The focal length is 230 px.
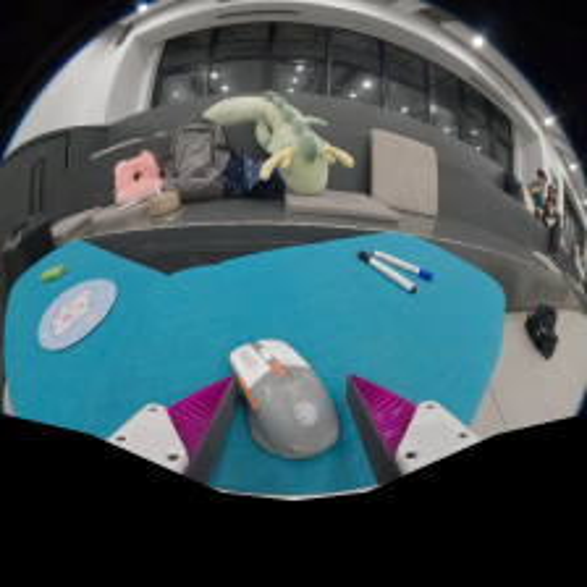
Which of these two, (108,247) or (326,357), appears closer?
(326,357)

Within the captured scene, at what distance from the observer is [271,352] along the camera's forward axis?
18.8 centimetres

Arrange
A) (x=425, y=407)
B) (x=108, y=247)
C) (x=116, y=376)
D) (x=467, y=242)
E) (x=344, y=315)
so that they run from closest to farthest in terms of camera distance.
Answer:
(x=425, y=407) → (x=116, y=376) → (x=344, y=315) → (x=108, y=247) → (x=467, y=242)

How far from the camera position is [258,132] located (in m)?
0.940

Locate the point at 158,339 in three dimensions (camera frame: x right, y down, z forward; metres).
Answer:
(-0.162, 0.056, 0.237)

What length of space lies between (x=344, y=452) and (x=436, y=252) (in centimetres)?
61.7

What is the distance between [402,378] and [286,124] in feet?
3.453

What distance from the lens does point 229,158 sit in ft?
3.094

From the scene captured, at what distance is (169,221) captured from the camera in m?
0.686

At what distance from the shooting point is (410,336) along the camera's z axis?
274 mm

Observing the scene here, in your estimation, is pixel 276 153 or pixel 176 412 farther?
pixel 276 153

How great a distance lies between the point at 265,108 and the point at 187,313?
108.1cm

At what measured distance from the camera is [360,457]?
14.5 centimetres

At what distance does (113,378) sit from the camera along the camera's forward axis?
17.5 centimetres

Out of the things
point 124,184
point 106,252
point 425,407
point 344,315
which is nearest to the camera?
point 425,407

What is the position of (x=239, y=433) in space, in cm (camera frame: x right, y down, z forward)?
(-4.4, 11.6, 15.9)

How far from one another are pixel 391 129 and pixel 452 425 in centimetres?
208.3

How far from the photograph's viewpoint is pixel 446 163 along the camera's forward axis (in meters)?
1.057

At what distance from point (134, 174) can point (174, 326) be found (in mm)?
1173

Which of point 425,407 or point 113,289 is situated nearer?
point 425,407

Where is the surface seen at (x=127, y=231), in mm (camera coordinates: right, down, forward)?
(-579, -211, 619)

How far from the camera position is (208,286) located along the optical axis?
342 millimetres

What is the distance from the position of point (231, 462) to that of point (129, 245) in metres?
0.787
